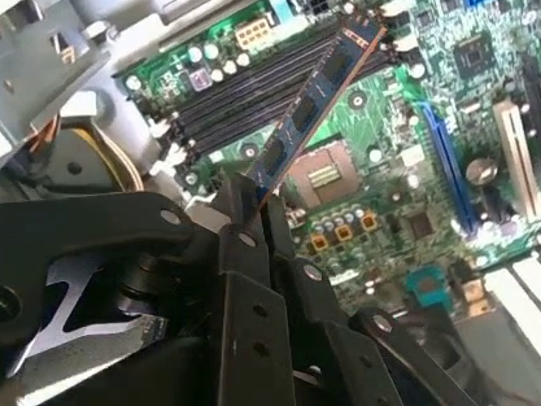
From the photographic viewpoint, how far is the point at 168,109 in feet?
1.052

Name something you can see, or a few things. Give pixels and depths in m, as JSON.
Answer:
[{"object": "ram", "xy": [317, 107], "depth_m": 0.149}]

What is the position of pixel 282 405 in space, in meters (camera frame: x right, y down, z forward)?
(0.002, 0.028, 0.071)

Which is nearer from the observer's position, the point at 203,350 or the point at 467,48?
the point at 203,350

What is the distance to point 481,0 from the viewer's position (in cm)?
29.9

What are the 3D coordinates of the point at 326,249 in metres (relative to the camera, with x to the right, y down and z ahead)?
(0.040, 0.034, 0.377)

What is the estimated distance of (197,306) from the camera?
4.18 inches

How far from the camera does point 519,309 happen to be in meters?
0.353

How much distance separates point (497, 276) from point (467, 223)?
0.054 m

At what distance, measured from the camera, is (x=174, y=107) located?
0.320m

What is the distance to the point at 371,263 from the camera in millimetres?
386

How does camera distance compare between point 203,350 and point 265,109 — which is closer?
point 203,350

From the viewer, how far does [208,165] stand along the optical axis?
0.342m

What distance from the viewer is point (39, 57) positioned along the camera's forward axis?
8.98 inches

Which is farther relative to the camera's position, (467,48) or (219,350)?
(467,48)

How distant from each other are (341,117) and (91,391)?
11.27 inches
